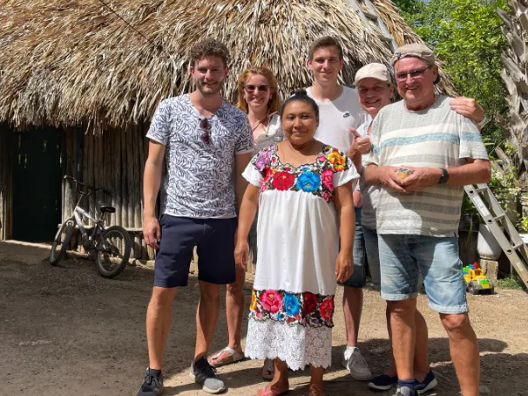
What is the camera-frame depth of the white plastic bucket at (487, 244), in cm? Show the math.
Opposite edges: (485, 223), (485, 259)
Actual span across the view ≈ 37.2 cm
Apparent span = 259 - 223 = 36 px
Focal length ≈ 540 px
Distance = focal length · actual span / apparent span = 540 · 37.2 / 36 = 558.0 cm
